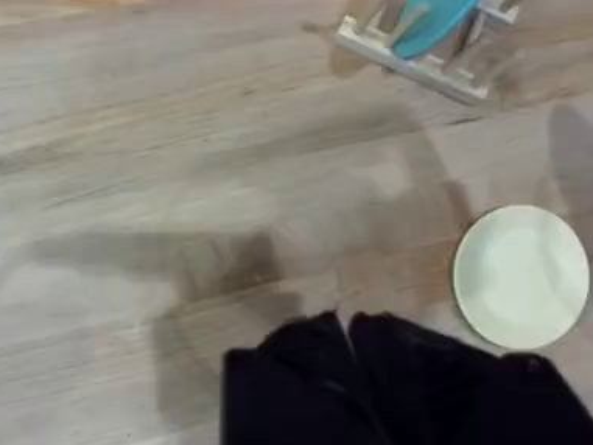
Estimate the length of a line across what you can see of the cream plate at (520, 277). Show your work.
Real size ≈ 11.6 cm
Edge pixels: (450, 277), (589, 277)
Size in pixels = 589 − 450 = 139 px
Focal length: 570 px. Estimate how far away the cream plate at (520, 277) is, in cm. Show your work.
Depth = focal length × real size / size in pixels = 570 × 11.6 / 139 = 47.6 cm
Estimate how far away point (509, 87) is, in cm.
46.0
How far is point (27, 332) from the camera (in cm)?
41.1
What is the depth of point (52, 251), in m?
0.415
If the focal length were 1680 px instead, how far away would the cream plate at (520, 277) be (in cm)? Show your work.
Depth = focal length × real size / size in pixels = 1680 × 11.6 / 139 = 140.2 cm
